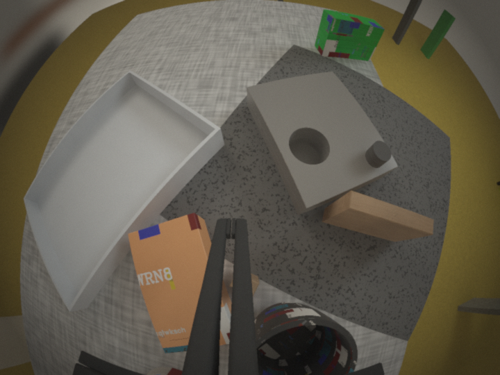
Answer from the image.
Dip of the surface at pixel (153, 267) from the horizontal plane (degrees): 0
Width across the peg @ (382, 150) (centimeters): 2.5
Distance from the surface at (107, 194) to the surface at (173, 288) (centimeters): 16.3
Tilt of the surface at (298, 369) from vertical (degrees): 7
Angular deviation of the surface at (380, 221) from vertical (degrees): 2
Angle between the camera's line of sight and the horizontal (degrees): 72
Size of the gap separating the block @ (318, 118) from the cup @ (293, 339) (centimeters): 9.0
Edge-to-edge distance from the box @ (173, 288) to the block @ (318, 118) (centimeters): 9.9
